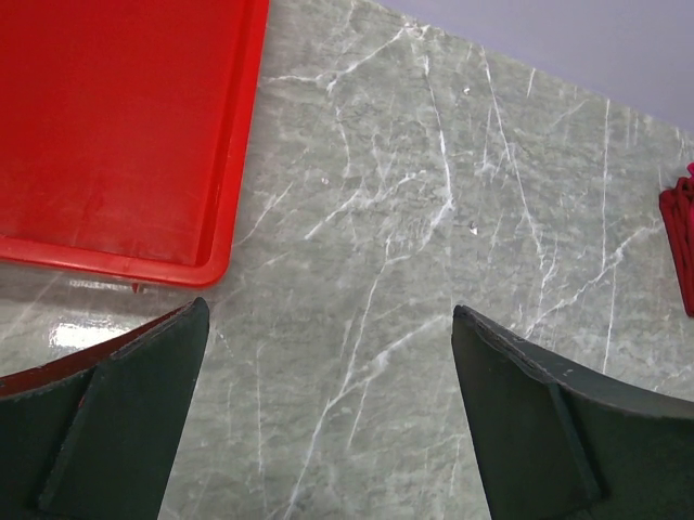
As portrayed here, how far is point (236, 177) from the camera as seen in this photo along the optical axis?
0.303 metres

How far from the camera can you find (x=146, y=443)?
10.5cm

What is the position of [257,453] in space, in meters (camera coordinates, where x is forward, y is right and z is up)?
(0.323, -0.067, -0.146)

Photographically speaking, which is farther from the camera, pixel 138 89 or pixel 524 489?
pixel 138 89

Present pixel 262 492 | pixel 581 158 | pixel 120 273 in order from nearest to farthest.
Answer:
pixel 120 273 < pixel 262 492 < pixel 581 158

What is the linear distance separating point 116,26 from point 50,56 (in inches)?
2.57

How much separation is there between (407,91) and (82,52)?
331 millimetres

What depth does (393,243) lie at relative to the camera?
42.7 cm

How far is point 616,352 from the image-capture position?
0.495 metres

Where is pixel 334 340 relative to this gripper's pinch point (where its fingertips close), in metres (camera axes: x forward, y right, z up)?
(0.224, -0.004, -0.051)

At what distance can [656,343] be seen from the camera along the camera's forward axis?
52.6 centimetres

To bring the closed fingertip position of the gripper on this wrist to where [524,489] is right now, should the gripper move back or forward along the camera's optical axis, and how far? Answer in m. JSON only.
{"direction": "back", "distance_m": 0.060}

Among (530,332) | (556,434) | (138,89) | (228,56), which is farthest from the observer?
(530,332)

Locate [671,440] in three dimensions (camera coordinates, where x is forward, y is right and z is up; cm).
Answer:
(4.9, 3.8, -2.1)

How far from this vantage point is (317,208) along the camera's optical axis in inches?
16.05

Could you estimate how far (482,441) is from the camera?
0.382ft

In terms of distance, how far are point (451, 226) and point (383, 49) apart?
23.4cm

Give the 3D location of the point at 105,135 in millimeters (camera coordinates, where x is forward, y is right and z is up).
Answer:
(349, -199, 105)

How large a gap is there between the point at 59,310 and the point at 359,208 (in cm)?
26.8

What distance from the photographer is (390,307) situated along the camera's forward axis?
1.326ft

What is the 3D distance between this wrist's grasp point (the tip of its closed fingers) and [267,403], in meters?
0.217

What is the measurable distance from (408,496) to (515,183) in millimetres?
373

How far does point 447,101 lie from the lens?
1.711 ft

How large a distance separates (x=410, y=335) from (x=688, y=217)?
49.0 cm

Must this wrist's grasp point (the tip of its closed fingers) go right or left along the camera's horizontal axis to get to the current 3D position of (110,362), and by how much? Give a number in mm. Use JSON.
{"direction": "left", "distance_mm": 45}

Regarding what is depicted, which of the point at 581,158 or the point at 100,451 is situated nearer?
the point at 100,451

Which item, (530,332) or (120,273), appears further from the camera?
(530,332)
